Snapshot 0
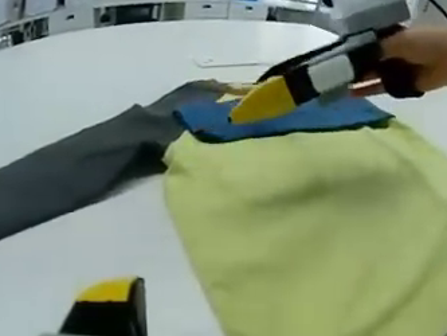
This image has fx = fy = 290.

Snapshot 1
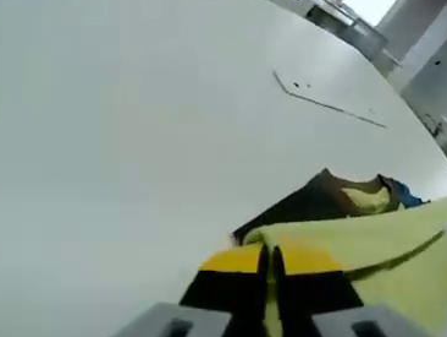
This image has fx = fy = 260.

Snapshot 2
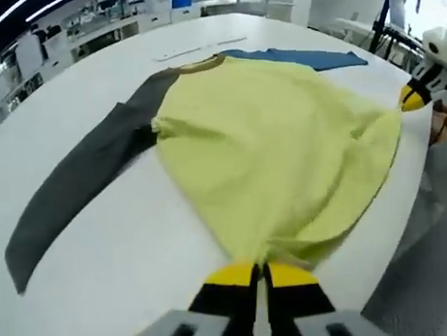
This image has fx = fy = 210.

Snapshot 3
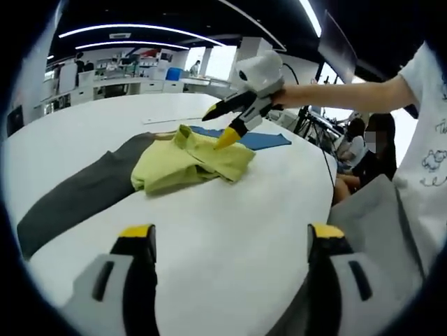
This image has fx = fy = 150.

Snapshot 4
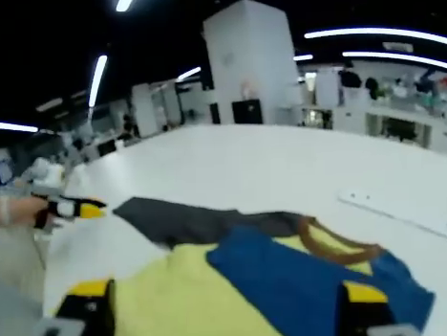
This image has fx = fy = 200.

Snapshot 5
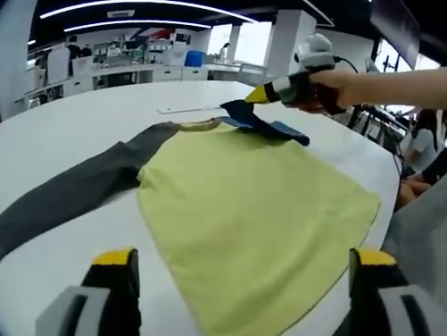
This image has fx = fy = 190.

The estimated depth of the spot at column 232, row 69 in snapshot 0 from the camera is 526 millimetres.
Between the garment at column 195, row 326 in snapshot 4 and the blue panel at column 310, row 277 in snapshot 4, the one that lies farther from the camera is the blue panel.
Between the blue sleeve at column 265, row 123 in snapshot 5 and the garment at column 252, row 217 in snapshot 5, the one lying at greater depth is the blue sleeve.
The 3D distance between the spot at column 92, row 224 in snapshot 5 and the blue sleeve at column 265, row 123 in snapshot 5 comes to 396 millimetres.
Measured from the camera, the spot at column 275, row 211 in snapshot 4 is 343 millimetres away.
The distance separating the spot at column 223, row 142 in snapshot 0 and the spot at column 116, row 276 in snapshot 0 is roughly 180 millimetres.
